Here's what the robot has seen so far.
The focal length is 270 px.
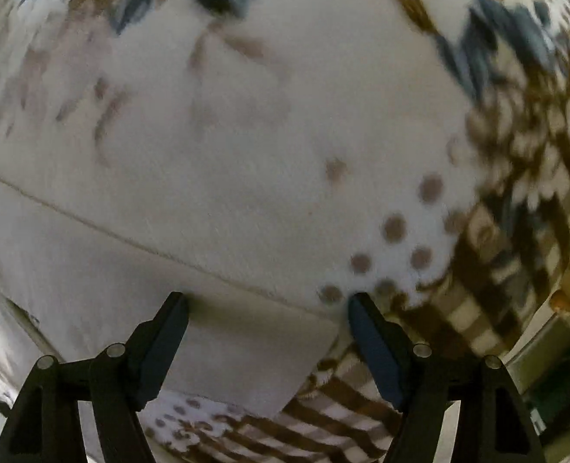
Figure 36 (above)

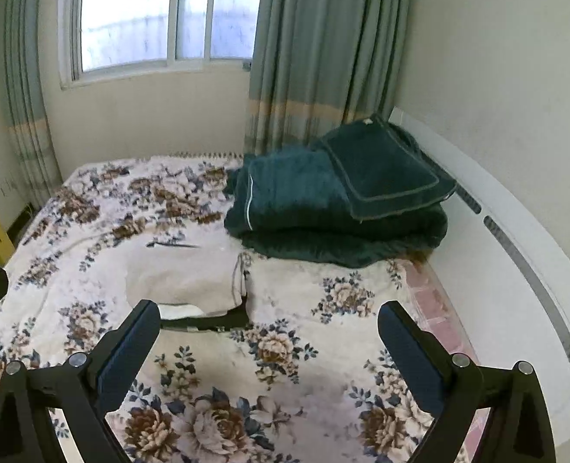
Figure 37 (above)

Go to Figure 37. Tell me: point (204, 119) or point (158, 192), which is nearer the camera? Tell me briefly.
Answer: Point (158, 192) is the nearer one.
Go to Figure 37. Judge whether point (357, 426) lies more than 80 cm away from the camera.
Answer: no
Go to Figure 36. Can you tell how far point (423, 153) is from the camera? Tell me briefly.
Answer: The depth is 8.7 cm.
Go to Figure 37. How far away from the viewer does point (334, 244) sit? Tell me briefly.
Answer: Approximately 86.5 cm.
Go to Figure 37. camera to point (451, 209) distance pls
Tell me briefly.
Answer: About 94.1 cm from the camera.
